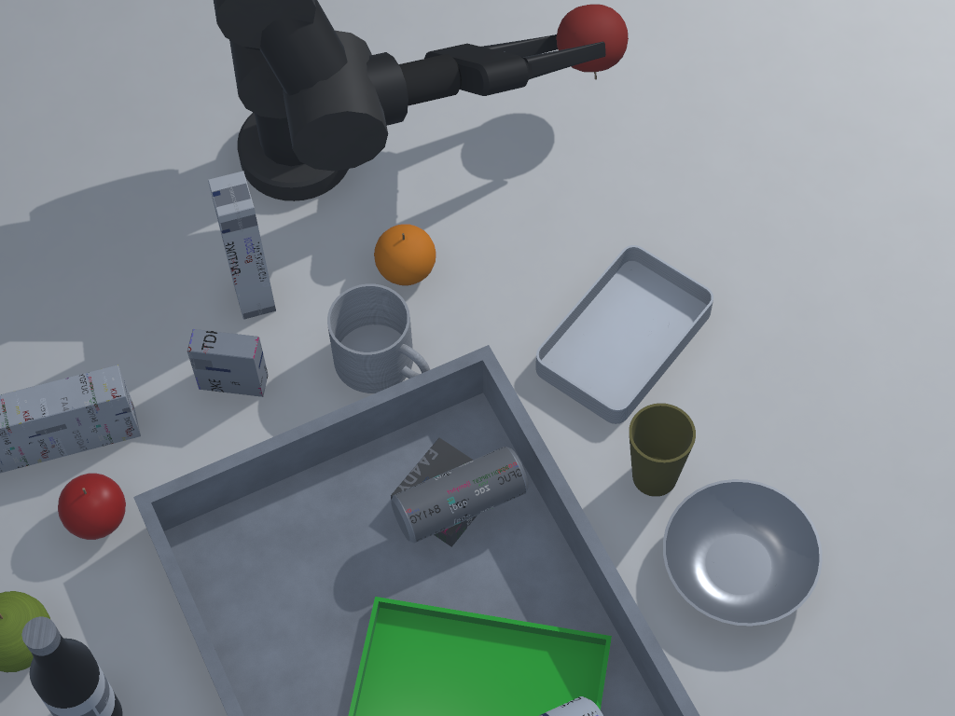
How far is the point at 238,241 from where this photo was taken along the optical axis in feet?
6.053

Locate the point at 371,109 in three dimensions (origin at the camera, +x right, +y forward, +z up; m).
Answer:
(-0.109, 1.824, 0.257)

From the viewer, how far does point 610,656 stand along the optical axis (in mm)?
1771

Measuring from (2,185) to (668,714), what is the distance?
98.7 centimetres

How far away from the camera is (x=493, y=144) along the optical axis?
2091mm

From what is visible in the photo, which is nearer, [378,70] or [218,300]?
[378,70]

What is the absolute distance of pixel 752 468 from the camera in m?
1.876

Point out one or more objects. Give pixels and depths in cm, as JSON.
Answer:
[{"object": "tray", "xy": [624, 334], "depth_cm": 195.7}, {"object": "mug", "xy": [371, 331], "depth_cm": 196.1}]

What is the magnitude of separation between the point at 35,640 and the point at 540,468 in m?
0.540

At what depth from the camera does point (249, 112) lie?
2119 mm

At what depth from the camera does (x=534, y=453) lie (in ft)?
5.930

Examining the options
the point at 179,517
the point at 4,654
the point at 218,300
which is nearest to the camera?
the point at 4,654

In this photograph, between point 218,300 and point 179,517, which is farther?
point 218,300

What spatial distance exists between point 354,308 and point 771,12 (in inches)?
26.53

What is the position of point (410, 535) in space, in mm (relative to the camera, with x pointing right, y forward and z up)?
(-67, 1773, -178)

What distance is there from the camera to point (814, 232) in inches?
79.68

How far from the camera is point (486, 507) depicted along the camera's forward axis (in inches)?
70.60

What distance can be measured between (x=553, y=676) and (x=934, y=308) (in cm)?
61.0
